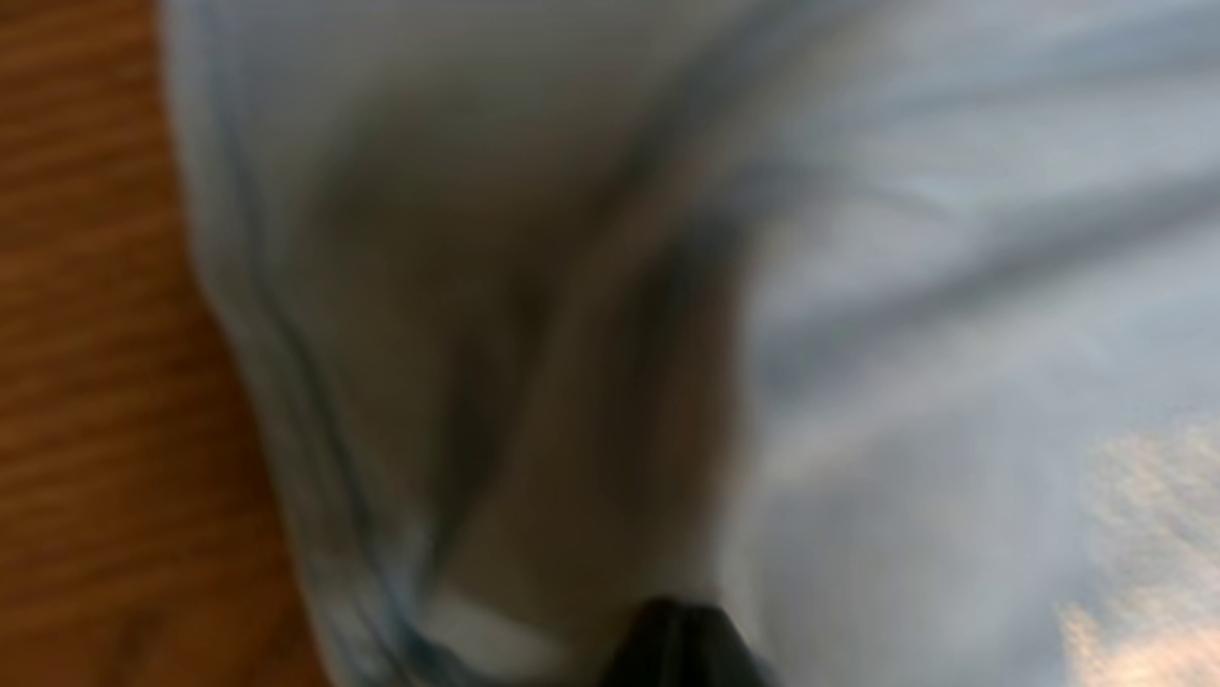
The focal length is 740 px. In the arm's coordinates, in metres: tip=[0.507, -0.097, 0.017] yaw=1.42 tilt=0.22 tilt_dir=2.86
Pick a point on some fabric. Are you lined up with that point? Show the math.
Fabric: pixel (814, 297)
Going straight down, the gripper lands at: (681, 587)
Offset right in the picture ~ 0.019 m
Offset up in the picture ~ 0.042 m
Picture right, in the arm's axes = (cos(yaw), sin(yaw)) = (cos(1.42), sin(1.42)) = (0.150, 0.989)
Picture up, in the arm's axes = (-sin(yaw), cos(yaw)) = (-0.989, 0.150)
Move = offset right * picture right + offset up * picture up = 0.019 * (0.150, 0.989) + 0.042 * (-0.989, 0.150) = (-0.039, 0.025) m
New position = tip + move = (0.507, -0.097) + (-0.039, 0.025) = (0.468, -0.072) m
Distance to move = sqrt((-0.039)**2 + 0.025**2) = 0.046 m
Lined up (within 0.02 m)? 0.046 >= 0.02, so no
